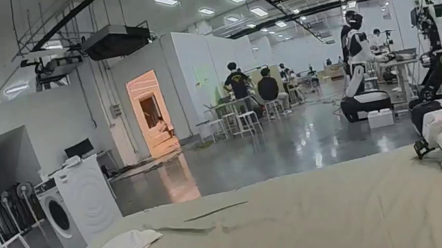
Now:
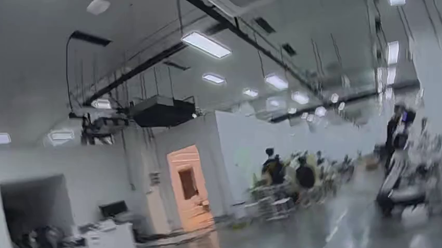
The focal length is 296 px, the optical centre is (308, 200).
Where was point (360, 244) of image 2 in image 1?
[327, 149]
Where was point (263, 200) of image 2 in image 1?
[228, 116]
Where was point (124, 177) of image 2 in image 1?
[85, 115]
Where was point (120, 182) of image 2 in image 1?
[82, 120]
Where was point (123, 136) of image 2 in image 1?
[79, 74]
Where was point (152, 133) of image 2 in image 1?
[108, 65]
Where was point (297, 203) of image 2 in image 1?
[262, 116]
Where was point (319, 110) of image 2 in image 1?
[280, 22]
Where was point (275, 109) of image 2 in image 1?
[233, 25]
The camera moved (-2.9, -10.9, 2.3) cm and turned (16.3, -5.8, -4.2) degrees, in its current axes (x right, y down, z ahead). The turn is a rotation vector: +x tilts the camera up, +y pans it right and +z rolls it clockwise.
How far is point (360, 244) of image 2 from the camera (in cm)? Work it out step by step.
Match in image 1: (327, 149)
Lens distortion: small
Corrected for the turn = (327, 149) rotated by (-16.3, 5.8, 4.2) degrees = (358, 236)
Shift in y = 236 - 244 = -8 px, too small to triangulate
Depth ≈ 336.0 cm
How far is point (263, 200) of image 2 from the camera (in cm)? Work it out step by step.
Match in image 1: (228, 116)
Lens distortion: too large to triangulate
Depth ≈ 690.1 cm
